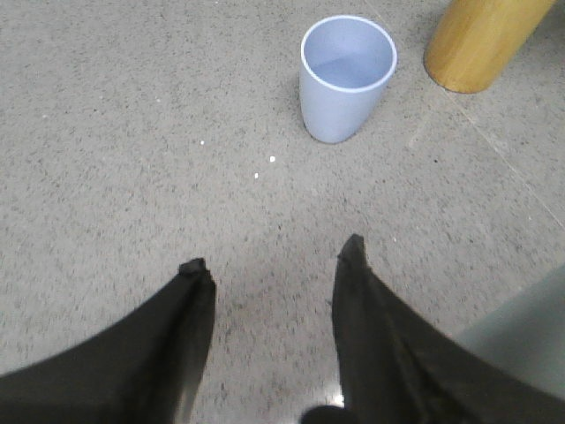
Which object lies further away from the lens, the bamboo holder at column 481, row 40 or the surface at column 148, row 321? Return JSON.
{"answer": "bamboo holder at column 481, row 40"}

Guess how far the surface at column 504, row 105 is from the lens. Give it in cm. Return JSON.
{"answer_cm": 46.4}

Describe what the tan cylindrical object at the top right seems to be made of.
It seems to be made of wood or bamboo.

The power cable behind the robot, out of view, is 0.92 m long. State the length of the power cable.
0.92 m

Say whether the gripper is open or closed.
The gripper is open, with a gap between its two dark fingers.

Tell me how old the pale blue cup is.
I can't tell the cup's age from this photo.

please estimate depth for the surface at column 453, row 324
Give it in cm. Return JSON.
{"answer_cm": 37.0}

